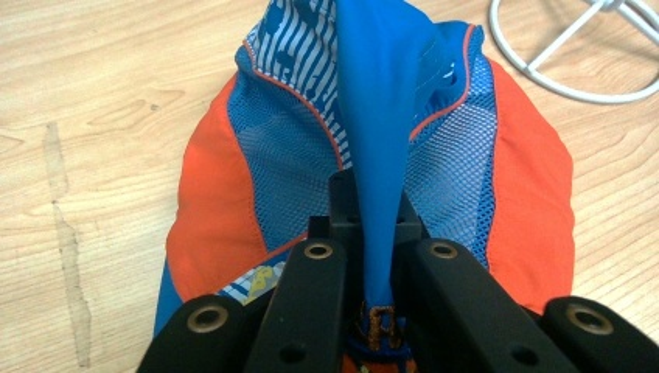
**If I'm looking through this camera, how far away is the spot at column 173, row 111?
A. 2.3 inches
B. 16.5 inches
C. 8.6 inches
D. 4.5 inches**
C.

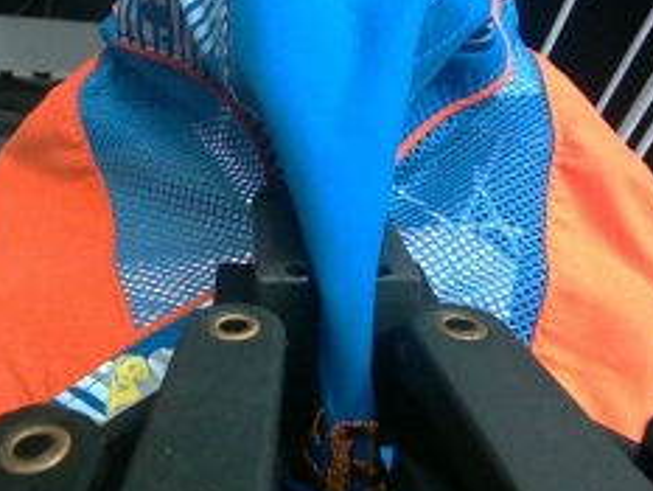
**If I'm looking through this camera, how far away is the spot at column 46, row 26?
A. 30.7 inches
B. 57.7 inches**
B.

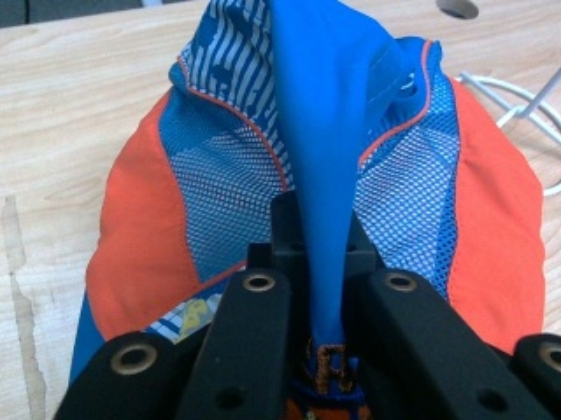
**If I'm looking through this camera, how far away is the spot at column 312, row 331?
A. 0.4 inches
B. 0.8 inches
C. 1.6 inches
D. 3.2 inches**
D.

